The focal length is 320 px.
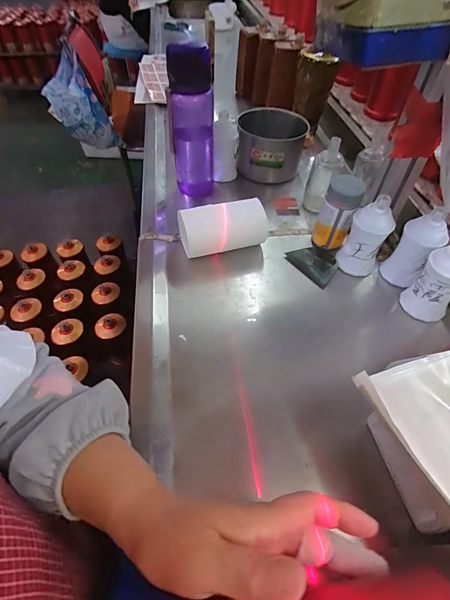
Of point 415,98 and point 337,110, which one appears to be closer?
point 415,98

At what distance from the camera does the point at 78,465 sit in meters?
0.238

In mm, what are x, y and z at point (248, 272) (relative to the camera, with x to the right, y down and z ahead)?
(36, -43, 508)

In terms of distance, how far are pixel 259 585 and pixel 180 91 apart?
1.854ft

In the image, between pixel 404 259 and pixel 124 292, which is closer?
pixel 404 259

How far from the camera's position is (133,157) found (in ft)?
6.318

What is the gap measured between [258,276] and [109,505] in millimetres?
355

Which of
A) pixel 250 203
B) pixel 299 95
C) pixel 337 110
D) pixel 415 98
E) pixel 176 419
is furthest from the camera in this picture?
pixel 337 110

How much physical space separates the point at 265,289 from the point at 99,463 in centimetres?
31.8

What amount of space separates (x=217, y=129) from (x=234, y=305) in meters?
0.330

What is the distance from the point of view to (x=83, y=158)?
211.0 cm

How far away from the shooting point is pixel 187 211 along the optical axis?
0.494 meters

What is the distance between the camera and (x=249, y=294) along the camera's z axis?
474mm

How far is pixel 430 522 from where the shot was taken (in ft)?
0.912

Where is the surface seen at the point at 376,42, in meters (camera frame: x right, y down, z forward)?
(0.136, -0.232, 0.292)

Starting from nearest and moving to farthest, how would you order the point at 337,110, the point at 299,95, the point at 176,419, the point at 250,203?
the point at 176,419
the point at 250,203
the point at 299,95
the point at 337,110

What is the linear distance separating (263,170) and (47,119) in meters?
2.303

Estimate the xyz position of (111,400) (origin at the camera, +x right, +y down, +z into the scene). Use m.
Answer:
(-0.105, 0.093, 0.299)

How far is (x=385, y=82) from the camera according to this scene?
29.41 inches

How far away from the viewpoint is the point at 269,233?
0.554 meters

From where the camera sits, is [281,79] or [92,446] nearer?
[92,446]

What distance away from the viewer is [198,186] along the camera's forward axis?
24.60 inches

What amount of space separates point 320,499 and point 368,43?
1.237 ft
